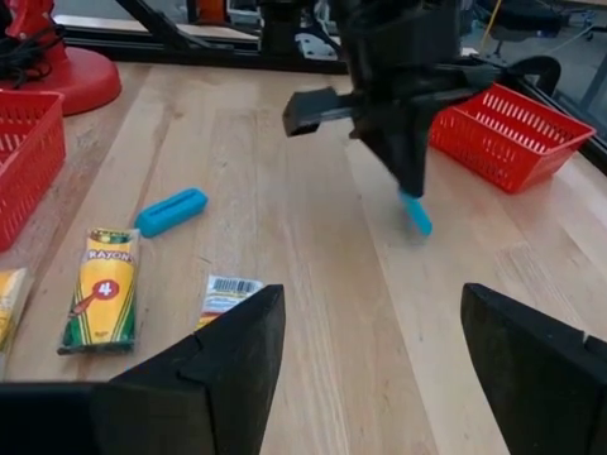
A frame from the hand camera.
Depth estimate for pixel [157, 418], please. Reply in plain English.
0.046 metres or so.
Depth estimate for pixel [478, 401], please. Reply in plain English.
0.233 metres or so.
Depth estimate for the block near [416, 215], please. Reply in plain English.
0.351 metres or so.
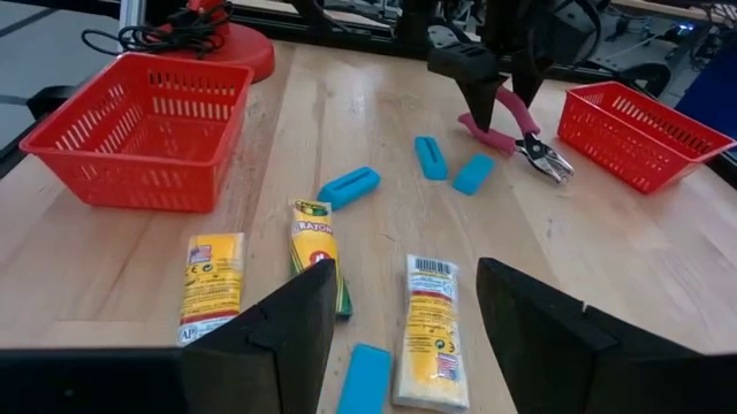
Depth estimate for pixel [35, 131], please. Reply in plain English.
0.232 metres or so.
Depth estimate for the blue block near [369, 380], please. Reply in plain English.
0.198 metres or so.
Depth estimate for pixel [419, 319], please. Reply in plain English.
0.222 metres or so.
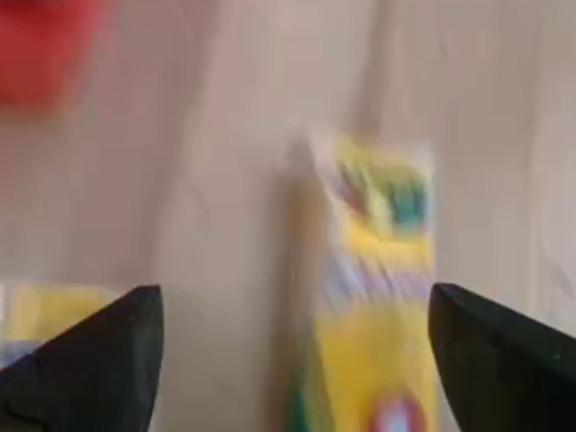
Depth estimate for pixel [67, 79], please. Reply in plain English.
0.132 metres or so.
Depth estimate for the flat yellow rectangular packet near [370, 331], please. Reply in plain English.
0.116 metres or so.
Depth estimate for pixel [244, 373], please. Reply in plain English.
0.129 metres or so.
